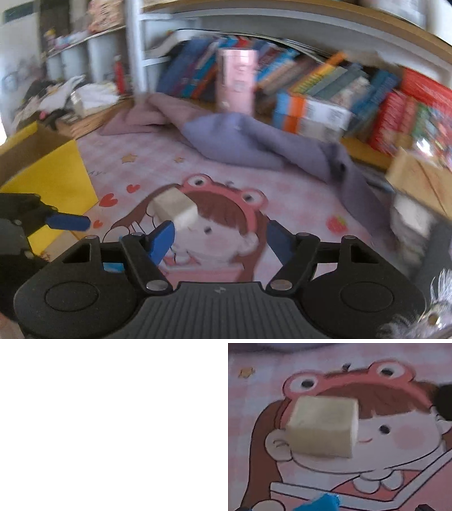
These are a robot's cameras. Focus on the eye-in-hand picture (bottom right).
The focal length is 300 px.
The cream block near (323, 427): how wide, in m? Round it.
0.06
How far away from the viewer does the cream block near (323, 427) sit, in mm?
232
